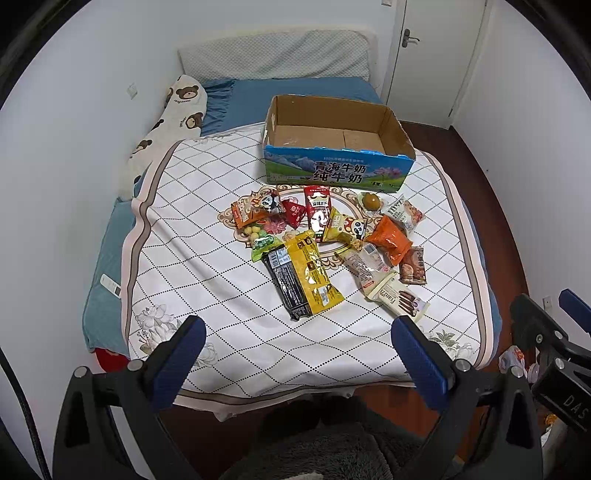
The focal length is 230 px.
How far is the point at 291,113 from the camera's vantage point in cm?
53.7

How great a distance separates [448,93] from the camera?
1.43m

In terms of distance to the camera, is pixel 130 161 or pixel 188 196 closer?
pixel 188 196

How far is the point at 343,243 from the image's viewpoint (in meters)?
0.43

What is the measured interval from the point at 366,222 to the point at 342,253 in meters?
0.08

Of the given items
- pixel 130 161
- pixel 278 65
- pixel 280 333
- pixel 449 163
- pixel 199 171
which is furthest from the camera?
pixel 449 163

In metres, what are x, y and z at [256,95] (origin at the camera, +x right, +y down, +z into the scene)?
(-0.267, -1.038, 1.241)

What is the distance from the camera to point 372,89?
1.30 meters

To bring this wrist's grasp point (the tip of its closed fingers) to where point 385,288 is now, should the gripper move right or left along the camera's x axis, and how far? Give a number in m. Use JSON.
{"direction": "right", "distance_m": 0.169}

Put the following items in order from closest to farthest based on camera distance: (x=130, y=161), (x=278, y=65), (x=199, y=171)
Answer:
(x=199, y=171), (x=130, y=161), (x=278, y=65)

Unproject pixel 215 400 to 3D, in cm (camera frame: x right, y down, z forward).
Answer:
(-14.6, 27.0, 32.6)

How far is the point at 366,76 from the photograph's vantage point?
136.7 centimetres

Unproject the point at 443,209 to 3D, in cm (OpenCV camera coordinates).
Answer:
(35.9, -10.1, 46.3)

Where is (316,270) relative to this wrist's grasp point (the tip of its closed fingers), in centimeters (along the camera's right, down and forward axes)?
(3.6, 0.2, 27.6)

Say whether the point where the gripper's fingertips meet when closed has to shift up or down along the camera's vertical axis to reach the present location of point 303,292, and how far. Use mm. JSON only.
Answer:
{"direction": "down", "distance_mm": 40}

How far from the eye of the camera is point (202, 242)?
1.364ft

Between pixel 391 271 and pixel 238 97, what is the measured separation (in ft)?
4.78

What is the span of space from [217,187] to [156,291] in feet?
0.82

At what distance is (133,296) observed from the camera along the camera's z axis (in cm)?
36.5

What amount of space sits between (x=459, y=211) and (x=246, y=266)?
522 millimetres

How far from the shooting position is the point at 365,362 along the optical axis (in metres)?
0.32

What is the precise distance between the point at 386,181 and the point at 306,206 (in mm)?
191

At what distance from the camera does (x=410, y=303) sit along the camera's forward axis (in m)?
0.38

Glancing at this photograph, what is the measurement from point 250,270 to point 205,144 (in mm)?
348

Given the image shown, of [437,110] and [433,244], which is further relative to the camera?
[437,110]

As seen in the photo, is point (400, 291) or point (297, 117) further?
point (297, 117)

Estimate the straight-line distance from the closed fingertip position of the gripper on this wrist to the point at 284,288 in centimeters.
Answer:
26.8
